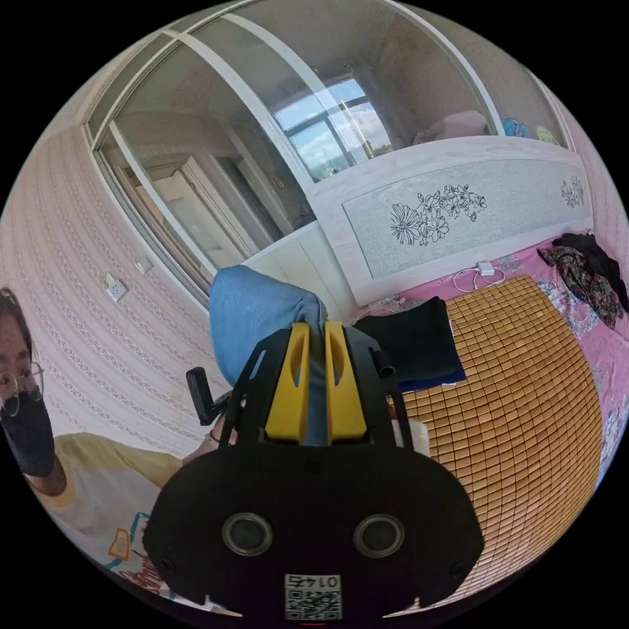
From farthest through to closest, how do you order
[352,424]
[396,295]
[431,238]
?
1. [396,295]
2. [431,238]
3. [352,424]

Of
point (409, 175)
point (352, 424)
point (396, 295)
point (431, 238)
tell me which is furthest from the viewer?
point (396, 295)

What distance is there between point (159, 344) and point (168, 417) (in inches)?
22.48

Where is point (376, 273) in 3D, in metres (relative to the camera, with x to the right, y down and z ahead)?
(0.322, -0.248, 0.908)

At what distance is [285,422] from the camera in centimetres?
6.2

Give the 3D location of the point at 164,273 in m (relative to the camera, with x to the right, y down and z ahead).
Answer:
(-1.352, -0.425, 1.285)

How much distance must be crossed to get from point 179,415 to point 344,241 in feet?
5.576

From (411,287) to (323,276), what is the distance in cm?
55.0

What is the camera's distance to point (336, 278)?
3.794ft

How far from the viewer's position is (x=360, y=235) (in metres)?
0.801

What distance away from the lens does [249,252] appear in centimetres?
116.2

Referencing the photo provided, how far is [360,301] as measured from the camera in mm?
1046

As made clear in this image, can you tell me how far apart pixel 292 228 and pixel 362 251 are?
0.449 metres

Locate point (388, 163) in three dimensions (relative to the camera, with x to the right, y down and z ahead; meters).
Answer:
(0.311, -0.660, 0.564)

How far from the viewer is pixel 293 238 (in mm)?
1020

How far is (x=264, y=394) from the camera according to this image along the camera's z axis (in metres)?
0.070

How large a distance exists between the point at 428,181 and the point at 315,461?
0.968 meters

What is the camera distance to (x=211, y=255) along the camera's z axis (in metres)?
1.223

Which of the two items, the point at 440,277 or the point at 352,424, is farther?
the point at 440,277

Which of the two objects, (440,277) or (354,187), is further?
(440,277)

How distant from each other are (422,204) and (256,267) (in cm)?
105.3

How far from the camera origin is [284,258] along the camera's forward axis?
44.51 inches

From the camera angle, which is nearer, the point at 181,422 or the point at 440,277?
the point at 440,277
